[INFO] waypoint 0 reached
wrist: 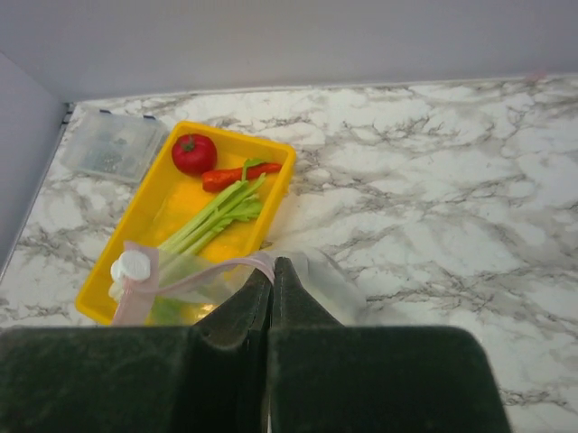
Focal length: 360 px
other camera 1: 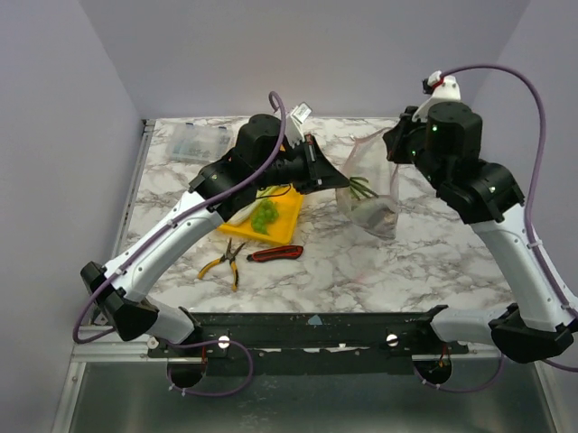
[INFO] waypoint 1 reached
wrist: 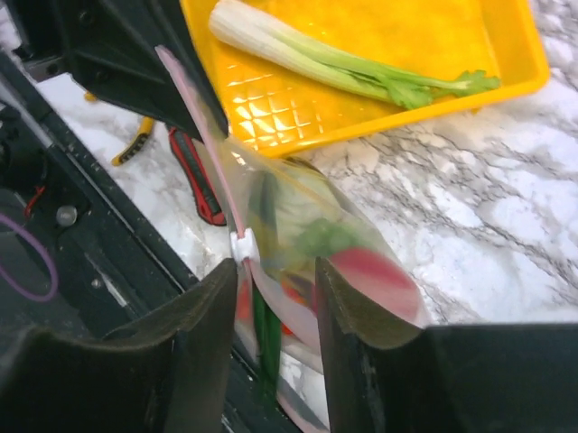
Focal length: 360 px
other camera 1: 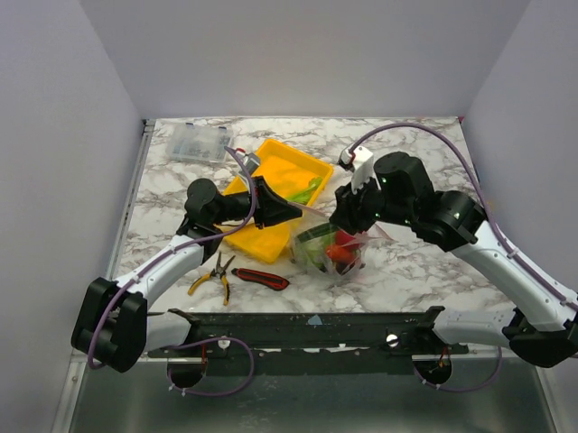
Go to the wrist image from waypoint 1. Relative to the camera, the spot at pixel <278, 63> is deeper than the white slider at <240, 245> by 31.8 centimeters.
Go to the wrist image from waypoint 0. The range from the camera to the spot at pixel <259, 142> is 60.1 centimeters.
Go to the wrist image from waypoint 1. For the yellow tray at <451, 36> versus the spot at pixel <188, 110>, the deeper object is the yellow tray at <451, 36>.
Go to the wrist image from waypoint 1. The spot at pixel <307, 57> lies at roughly 42.6 centimeters from the camera.
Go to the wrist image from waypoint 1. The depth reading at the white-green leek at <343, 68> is 42.0 centimeters.
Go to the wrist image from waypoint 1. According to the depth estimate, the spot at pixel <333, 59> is 42.0 centimeters from the camera.
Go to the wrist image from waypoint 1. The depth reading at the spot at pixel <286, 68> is 45.9 centimeters.
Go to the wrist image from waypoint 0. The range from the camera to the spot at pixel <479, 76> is 62.2 centimeters.
